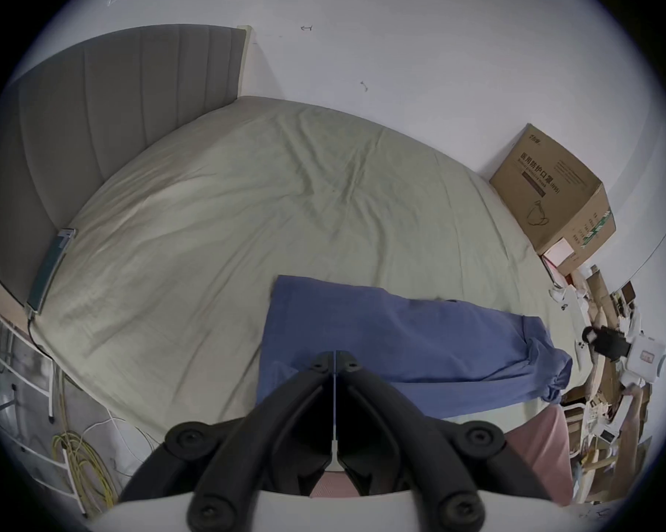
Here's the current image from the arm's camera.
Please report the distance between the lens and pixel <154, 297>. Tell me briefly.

I'd say 18.3 cm.

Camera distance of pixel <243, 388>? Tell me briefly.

Roughly 16.5 cm from the viewpoint.

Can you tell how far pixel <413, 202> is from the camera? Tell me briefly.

45.3 cm.

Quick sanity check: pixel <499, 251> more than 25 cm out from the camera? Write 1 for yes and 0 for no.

1

